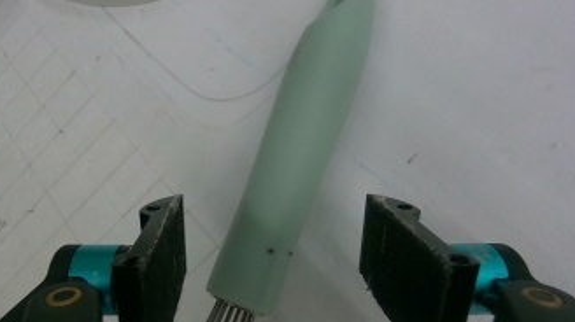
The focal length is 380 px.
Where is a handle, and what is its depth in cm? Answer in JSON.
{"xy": [323, 70], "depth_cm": 12.2}
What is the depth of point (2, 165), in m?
0.192
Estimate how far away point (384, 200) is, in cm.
9.3
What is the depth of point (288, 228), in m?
0.113
